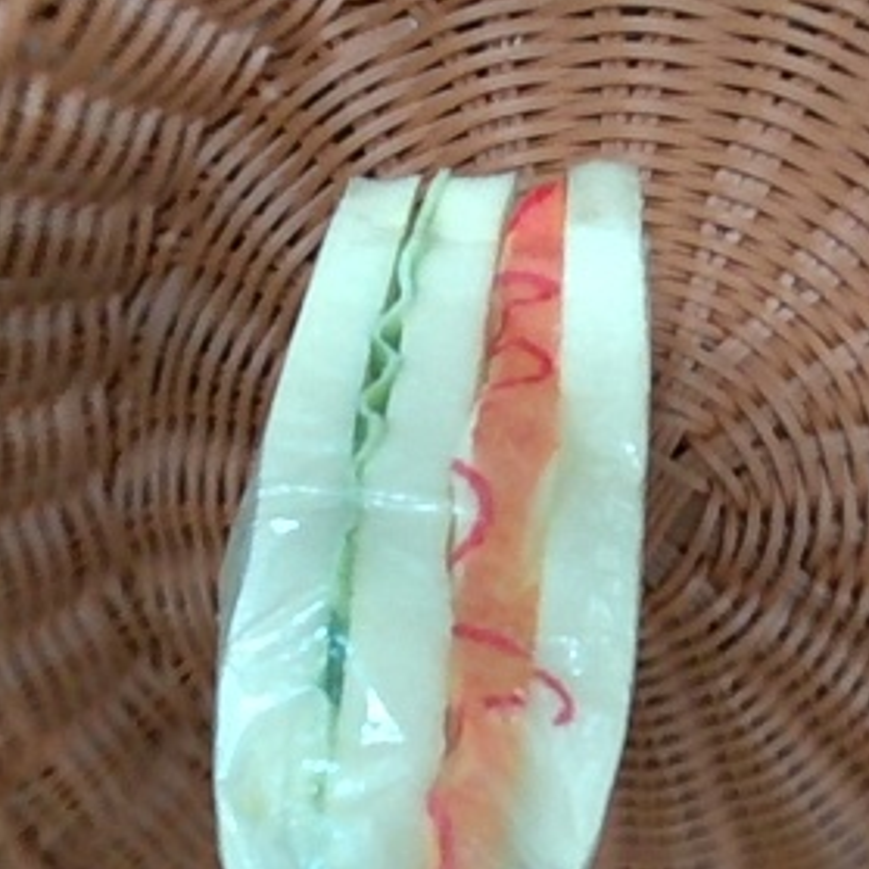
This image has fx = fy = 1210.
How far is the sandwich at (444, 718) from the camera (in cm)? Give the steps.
True size ≈ 4.8 cm
Opposite edges: (215, 703), (625, 731)
Size in pixels = √((625 - 215)² + (731 - 703)²) = 411 px
Distance = focal length × true size / size in pixels = 1210 × 4.8 / 411 = 14.1 cm
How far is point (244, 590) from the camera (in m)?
0.145
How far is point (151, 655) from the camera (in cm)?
27.6
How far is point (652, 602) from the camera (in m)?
0.255
